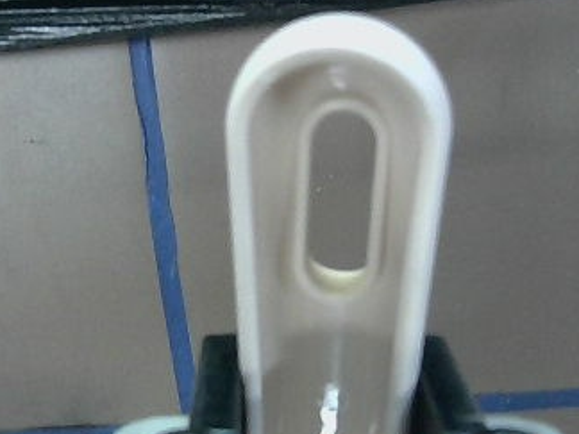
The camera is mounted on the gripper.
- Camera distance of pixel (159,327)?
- 0.391m
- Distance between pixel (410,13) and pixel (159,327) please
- 0.184m
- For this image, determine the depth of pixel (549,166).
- 0.366m
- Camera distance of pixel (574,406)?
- 0.394m
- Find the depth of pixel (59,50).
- 0.369m
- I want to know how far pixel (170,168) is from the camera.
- 0.376m
